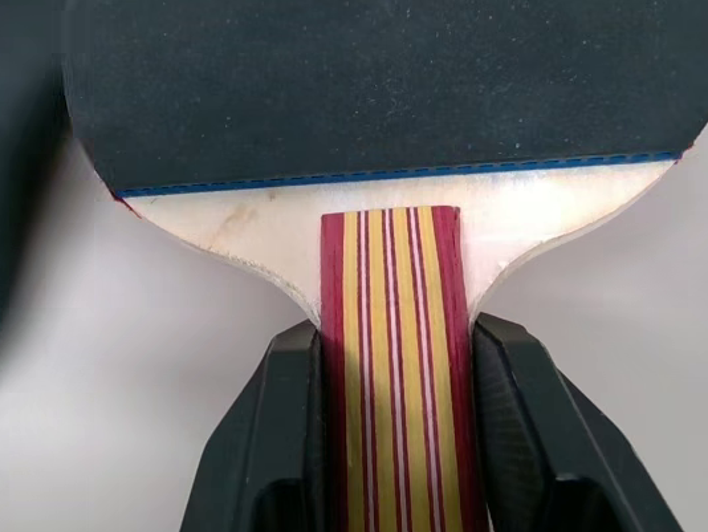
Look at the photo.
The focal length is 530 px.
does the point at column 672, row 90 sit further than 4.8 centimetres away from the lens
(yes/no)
Yes

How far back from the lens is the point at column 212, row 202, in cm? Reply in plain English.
From the viewpoint of this photo, the point at column 212, row 202 is 10.1 centimetres away.

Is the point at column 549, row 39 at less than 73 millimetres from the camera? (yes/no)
No

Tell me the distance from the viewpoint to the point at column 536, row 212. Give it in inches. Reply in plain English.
The point at column 536, row 212 sits 3.8 inches from the camera.

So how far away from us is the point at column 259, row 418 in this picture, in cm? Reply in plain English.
The camera is separated from the point at column 259, row 418 by 6.4 centimetres.

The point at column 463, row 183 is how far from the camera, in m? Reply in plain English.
The point at column 463, row 183 is at a depth of 0.100 metres.

